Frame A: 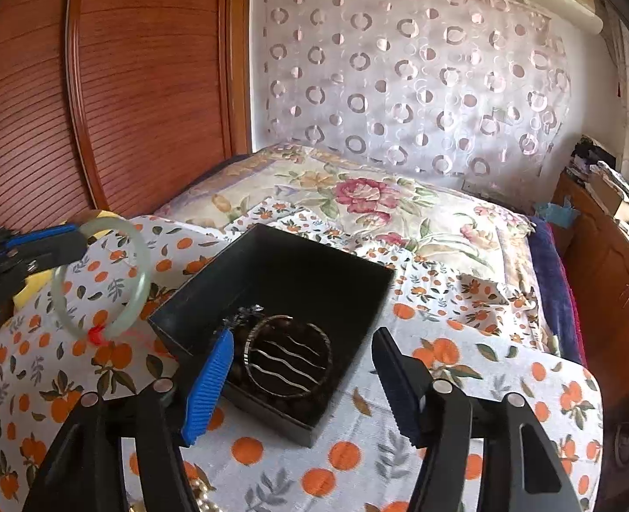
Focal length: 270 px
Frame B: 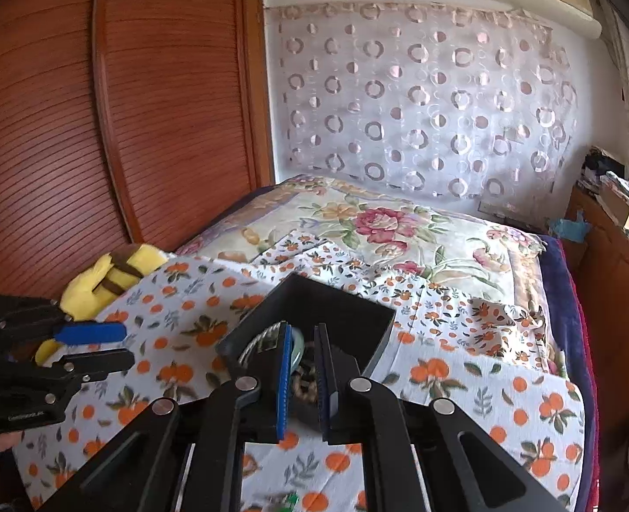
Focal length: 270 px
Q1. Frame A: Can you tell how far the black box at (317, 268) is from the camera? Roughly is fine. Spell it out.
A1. twenty-two centimetres

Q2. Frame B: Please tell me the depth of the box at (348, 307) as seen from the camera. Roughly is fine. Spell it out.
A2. twenty-eight centimetres

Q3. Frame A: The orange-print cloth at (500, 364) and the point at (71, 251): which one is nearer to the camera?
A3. the point at (71, 251)

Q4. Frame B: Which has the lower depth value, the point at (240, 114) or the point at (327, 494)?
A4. the point at (327, 494)

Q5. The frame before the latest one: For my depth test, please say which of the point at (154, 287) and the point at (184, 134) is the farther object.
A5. the point at (184, 134)

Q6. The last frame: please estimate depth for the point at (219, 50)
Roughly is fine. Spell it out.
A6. eighty-six centimetres

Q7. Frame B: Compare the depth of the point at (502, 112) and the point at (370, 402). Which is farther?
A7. the point at (502, 112)

